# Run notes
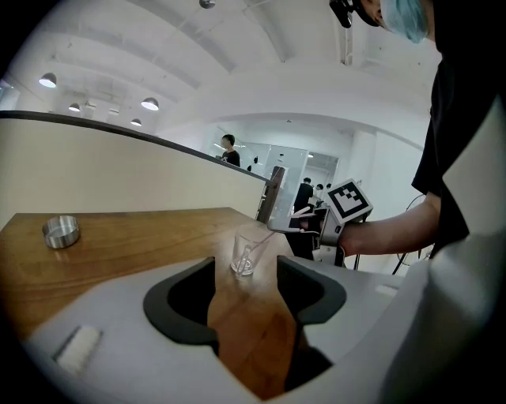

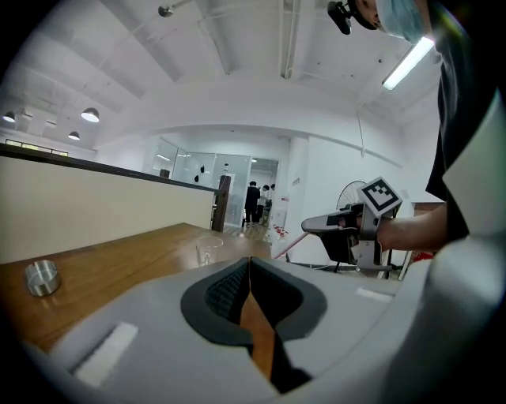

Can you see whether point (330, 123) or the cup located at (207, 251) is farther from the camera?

point (330, 123)

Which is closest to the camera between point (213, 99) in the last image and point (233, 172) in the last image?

point (213, 99) in the last image

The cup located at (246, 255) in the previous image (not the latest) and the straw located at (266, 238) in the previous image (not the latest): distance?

0.06 metres

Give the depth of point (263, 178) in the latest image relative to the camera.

4.06 metres

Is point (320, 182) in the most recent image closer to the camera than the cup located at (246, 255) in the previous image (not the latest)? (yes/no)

no

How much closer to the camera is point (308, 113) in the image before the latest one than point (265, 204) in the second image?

2.85 metres

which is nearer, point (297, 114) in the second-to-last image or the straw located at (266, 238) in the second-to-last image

the straw located at (266, 238) in the second-to-last image

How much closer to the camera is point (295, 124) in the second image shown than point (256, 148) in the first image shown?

2.29 metres

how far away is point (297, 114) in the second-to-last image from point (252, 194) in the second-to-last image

1.52 metres

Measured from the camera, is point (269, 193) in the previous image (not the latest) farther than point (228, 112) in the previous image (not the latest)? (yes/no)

no

